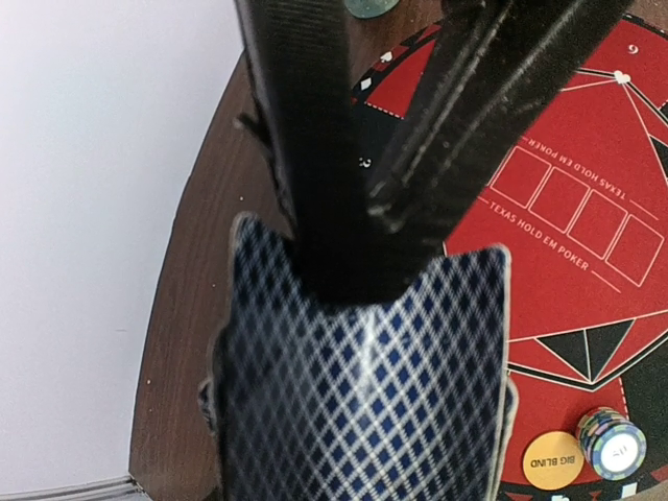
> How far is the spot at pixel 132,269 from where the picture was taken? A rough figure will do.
~18 in.
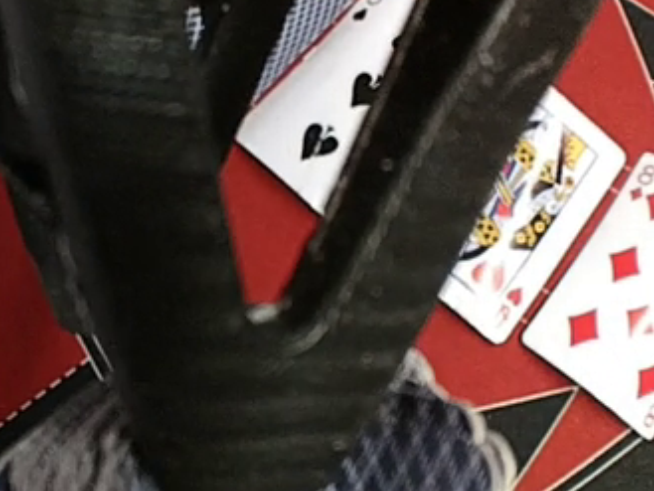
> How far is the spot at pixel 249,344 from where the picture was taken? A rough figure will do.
~2 in.
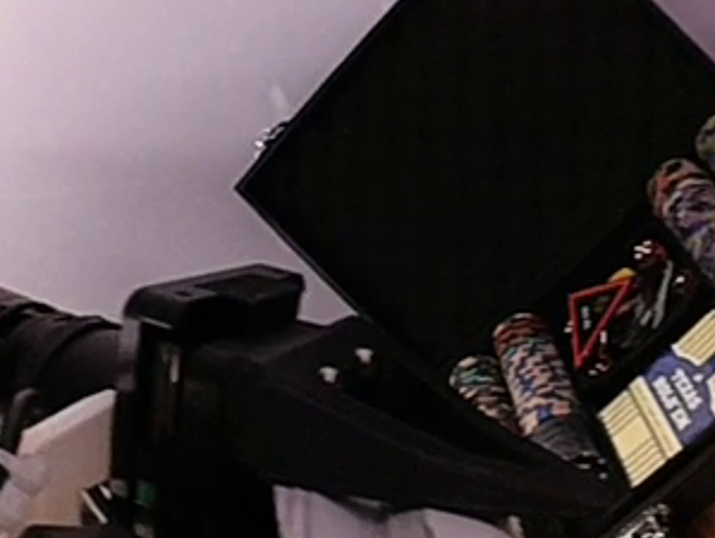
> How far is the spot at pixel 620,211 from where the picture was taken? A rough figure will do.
~20 in.
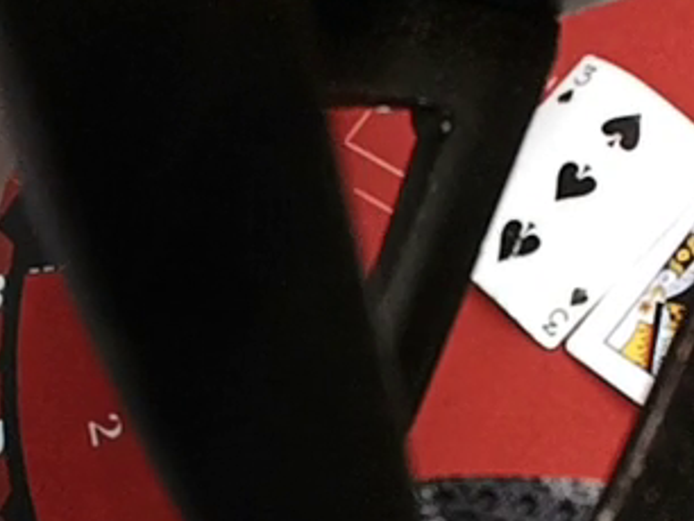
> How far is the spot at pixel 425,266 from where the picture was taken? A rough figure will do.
~4 in.
